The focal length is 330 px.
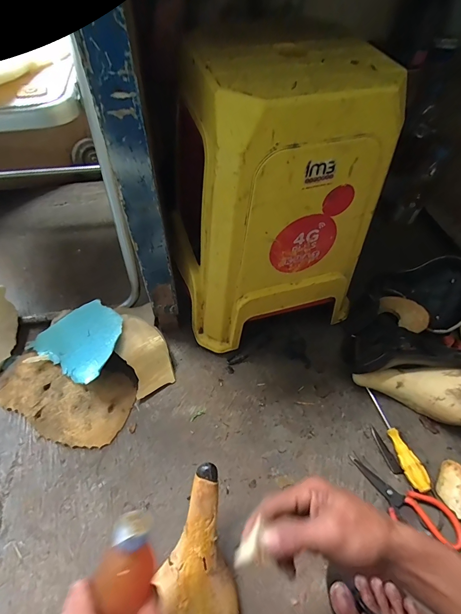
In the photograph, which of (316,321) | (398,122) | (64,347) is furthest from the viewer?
(316,321)

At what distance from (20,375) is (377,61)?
2.608 ft

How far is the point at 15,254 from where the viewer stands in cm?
82.5

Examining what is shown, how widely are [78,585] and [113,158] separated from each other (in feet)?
1.560

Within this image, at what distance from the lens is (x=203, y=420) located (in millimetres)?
633

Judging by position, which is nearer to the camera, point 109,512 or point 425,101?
point 109,512

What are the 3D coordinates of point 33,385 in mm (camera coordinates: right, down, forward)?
(-387, 154, 642)

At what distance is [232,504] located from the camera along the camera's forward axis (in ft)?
1.831

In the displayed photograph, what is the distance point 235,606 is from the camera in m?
0.459

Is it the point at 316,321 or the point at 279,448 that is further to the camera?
the point at 316,321

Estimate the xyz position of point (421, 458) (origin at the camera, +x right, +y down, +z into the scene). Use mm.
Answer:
(361, 286, 617)

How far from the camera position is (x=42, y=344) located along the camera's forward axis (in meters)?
0.687

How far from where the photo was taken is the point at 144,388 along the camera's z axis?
0.639m

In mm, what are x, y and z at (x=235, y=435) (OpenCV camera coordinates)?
(10, 245, 621)

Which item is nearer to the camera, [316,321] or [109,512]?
[109,512]

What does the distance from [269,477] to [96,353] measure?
0.393 meters

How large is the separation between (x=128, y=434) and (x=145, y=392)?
8.0cm

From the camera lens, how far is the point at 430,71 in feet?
2.391

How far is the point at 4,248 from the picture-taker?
0.837m

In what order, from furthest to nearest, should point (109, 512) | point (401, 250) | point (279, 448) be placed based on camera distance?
point (401, 250) > point (279, 448) > point (109, 512)

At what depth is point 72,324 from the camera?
2.220ft

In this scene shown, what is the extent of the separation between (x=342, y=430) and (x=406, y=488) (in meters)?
0.137

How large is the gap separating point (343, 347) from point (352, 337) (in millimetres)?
32
